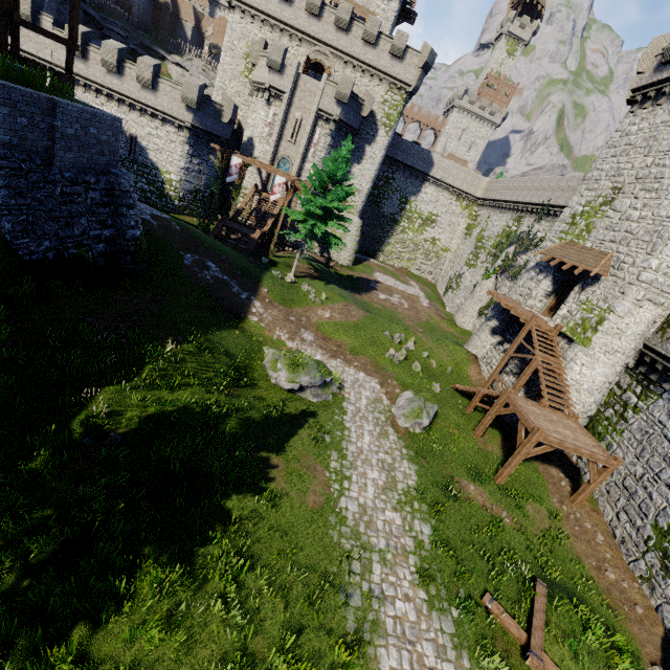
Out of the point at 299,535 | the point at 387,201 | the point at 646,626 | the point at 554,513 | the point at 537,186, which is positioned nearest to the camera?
the point at 299,535

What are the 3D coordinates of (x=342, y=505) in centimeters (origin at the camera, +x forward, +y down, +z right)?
(1122, 570, 26)

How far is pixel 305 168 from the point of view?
117 ft

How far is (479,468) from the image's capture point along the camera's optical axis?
1572 centimetres

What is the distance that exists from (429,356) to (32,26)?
29.5m

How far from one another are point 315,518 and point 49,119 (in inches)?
596

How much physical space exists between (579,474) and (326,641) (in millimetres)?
16485

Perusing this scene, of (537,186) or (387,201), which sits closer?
(537,186)

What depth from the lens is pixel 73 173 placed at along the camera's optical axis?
40.0 ft

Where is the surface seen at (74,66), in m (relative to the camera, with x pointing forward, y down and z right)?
(29.12, -23.35, -22.62)

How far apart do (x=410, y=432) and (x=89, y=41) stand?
134ft

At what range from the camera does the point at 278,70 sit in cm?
3178

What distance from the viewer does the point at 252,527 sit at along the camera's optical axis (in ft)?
30.9

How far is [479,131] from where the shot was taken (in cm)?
7344

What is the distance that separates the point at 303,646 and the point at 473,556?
6773 mm

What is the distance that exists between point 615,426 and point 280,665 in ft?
62.1

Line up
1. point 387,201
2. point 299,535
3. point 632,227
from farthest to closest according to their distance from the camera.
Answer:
point 387,201, point 632,227, point 299,535

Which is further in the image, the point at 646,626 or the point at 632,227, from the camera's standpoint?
the point at 632,227

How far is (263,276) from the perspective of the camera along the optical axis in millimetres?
24359

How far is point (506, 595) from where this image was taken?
34.6 feet

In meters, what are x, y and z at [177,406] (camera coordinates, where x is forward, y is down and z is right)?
(10.98, 2.35, -5.17)

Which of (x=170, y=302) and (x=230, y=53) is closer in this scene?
(x=170, y=302)

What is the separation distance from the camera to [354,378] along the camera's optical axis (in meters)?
19.0
